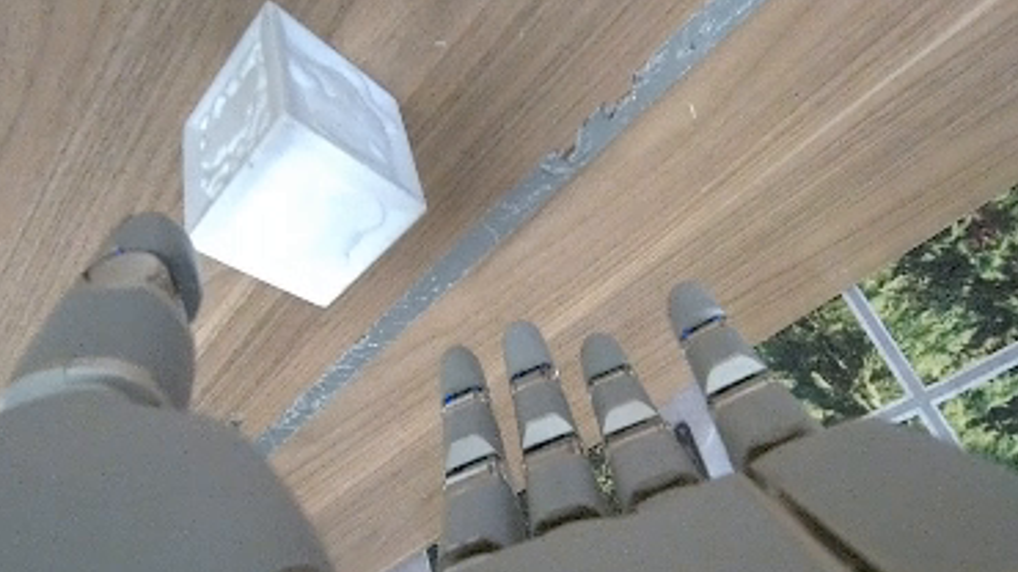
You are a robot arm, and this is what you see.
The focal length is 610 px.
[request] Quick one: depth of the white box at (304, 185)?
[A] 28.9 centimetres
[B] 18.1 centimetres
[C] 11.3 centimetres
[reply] [B]
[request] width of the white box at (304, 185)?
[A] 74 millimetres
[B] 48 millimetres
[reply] [A]
